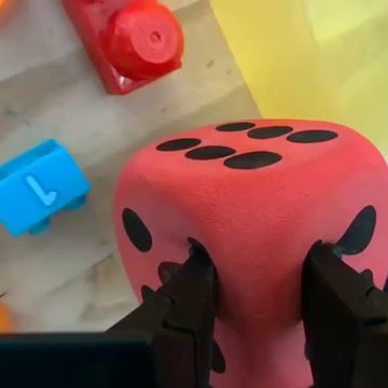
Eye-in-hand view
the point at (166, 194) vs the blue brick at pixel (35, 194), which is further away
the blue brick at pixel (35, 194)
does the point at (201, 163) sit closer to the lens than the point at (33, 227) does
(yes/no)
yes
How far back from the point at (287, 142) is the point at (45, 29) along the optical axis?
35 millimeters
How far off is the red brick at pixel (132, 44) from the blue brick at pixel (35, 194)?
63 millimeters
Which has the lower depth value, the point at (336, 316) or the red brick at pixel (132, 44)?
the point at (336, 316)
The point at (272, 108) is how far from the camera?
202 millimeters
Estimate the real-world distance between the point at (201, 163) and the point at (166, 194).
14 millimeters
